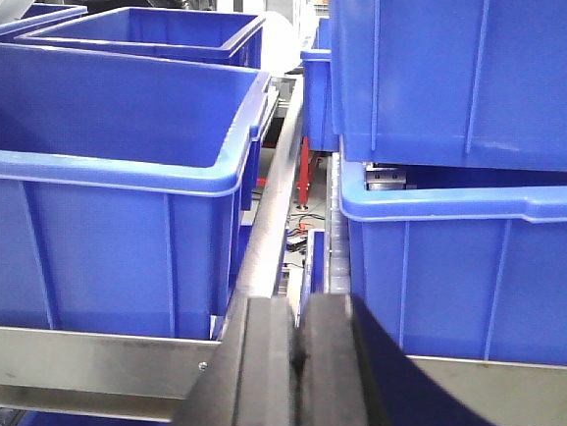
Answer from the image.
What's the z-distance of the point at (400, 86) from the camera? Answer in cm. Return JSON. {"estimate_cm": 33.6}
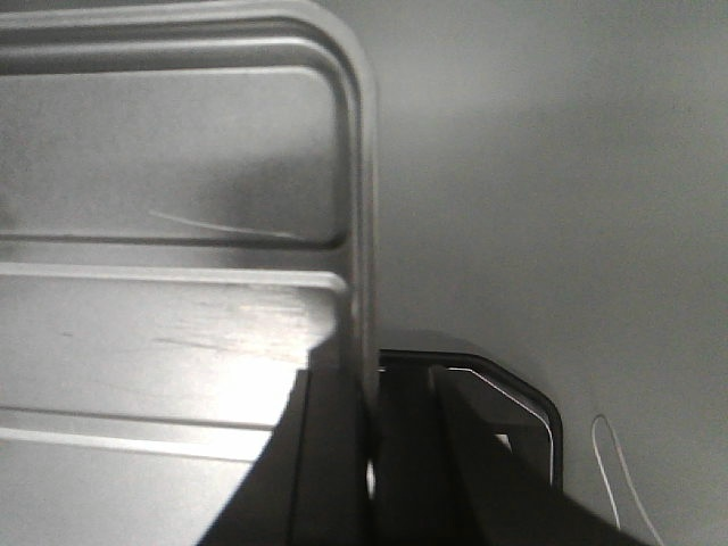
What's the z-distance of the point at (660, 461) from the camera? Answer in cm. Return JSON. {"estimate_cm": 101.5}
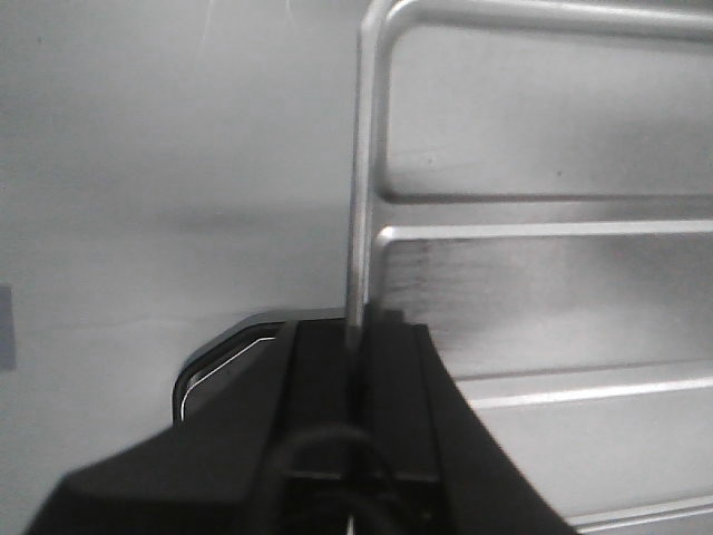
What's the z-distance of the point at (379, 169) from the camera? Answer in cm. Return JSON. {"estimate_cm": 13.5}
